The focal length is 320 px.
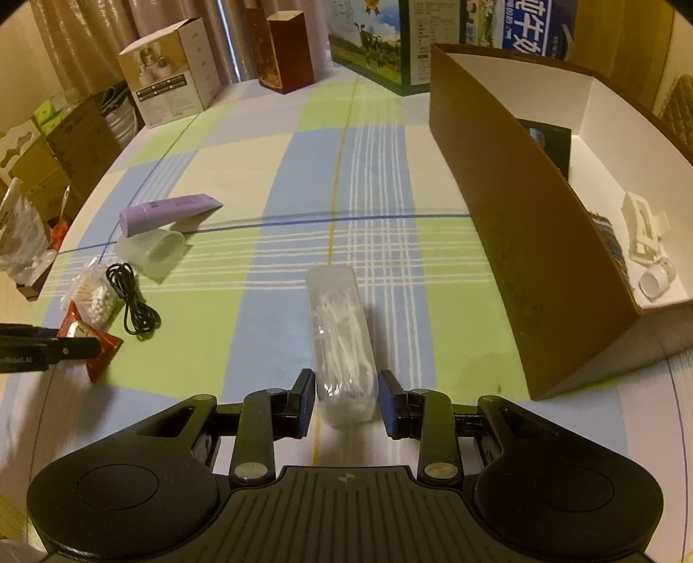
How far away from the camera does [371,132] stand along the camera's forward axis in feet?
1.190

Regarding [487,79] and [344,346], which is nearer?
[344,346]

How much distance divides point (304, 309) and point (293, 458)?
10.8 cm

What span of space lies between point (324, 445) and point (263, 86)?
0.604m

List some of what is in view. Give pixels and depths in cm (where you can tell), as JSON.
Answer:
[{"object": "brown cardboard box", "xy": [520, 225], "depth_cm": 17.9}, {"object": "black carton", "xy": [550, 143], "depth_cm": 24.3}, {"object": "white clip", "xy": [646, 230]}]

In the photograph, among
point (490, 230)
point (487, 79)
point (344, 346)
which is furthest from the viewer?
point (487, 79)

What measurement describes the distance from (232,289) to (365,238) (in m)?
0.118

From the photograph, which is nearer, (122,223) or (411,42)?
(122,223)

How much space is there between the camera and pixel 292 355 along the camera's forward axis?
0.723ft

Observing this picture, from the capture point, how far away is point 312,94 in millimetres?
451

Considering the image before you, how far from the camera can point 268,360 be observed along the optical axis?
0.220 metres

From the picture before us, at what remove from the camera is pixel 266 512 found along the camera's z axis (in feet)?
0.150

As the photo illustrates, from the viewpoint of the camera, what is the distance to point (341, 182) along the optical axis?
1.029 ft

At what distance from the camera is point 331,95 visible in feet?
1.443

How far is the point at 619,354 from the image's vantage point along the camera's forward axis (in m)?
0.120

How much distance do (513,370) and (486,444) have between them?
0.142m

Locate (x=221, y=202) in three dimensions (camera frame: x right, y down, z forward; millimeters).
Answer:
(-133, -105, 321)

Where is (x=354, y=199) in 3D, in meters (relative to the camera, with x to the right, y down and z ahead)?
(0.009, -0.095, 0.298)
